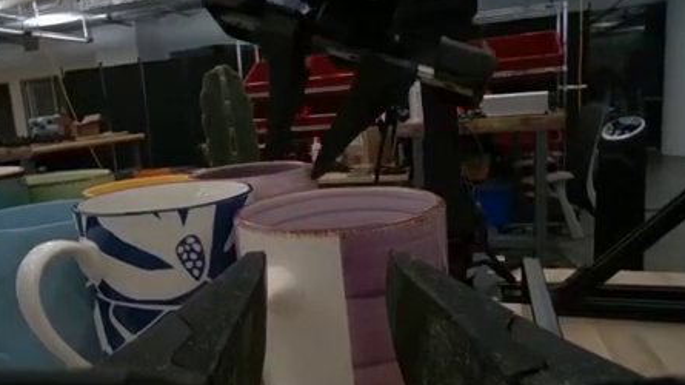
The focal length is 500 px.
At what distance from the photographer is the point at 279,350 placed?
184mm

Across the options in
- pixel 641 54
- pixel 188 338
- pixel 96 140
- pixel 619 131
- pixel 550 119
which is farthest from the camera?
pixel 641 54

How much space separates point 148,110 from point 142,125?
129 millimetres

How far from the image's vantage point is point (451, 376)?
7.7 cm

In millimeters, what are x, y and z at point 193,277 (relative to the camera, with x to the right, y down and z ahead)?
(-64, 37, 208)

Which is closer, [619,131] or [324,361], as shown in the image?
[324,361]

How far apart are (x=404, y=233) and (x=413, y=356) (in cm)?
9.0

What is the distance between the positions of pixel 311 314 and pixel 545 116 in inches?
92.25

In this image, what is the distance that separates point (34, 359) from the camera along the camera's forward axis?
23.7 centimetres

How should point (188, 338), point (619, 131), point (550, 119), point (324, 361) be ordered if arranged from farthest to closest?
1. point (550, 119)
2. point (619, 131)
3. point (324, 361)
4. point (188, 338)

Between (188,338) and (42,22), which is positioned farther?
(42,22)

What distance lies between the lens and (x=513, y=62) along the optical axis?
10.594 ft

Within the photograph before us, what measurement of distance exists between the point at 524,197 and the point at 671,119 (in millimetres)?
2229

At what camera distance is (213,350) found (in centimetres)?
6.2

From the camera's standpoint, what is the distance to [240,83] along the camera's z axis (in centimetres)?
62.6

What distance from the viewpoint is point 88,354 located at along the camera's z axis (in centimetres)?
23.2

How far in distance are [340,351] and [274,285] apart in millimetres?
33

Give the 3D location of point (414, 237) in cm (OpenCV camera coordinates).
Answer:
(2.5, 1.6, 18.2)

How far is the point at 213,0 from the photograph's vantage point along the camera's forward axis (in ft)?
0.973

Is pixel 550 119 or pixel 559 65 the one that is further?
pixel 559 65

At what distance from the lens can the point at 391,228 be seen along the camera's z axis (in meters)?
0.178

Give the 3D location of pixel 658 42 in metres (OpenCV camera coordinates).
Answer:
(2.365, -1.134, 4.000)

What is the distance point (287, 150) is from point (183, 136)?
3.407 meters
